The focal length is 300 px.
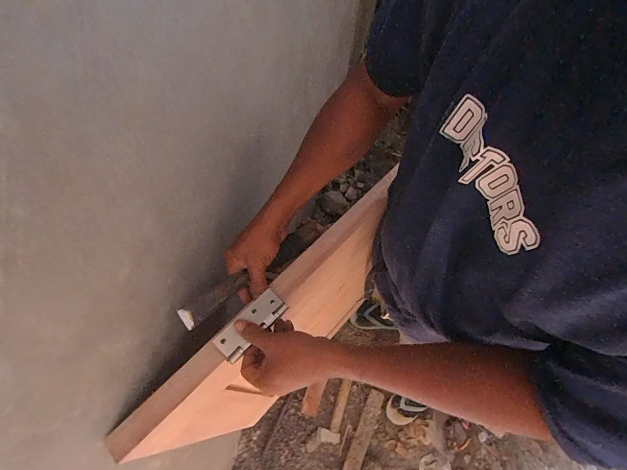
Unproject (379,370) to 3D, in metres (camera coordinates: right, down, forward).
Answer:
(0.073, 0.151, 0.332)

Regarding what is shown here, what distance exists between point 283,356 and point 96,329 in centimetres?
19.9

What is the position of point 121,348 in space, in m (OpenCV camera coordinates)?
(-0.226, 0.134, 0.352)

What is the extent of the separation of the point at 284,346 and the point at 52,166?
0.28m

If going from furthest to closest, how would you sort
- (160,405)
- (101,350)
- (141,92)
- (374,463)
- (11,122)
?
(374,463), (160,405), (101,350), (141,92), (11,122)

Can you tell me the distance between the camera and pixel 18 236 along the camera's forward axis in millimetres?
214

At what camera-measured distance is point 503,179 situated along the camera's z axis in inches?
9.08

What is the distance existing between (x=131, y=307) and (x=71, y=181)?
168 millimetres

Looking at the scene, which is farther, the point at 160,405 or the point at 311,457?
the point at 311,457

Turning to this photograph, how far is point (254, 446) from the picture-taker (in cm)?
110.1

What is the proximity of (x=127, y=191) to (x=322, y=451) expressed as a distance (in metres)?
1.20

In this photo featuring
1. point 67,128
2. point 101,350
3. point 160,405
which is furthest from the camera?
point 160,405

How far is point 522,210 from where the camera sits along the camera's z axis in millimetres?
214

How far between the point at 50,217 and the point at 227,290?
0.771 feet

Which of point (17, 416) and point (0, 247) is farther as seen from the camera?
point (17, 416)

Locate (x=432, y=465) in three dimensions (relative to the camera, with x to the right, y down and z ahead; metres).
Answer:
(0.431, 0.831, 1.073)

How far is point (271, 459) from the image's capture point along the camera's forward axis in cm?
109.0

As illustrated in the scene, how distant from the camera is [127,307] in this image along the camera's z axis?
0.34 m

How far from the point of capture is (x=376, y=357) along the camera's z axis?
33.8cm

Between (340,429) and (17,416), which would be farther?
(340,429)

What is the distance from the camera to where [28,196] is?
0.707ft

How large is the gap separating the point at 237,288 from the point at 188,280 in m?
0.07

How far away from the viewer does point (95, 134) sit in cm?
25.1
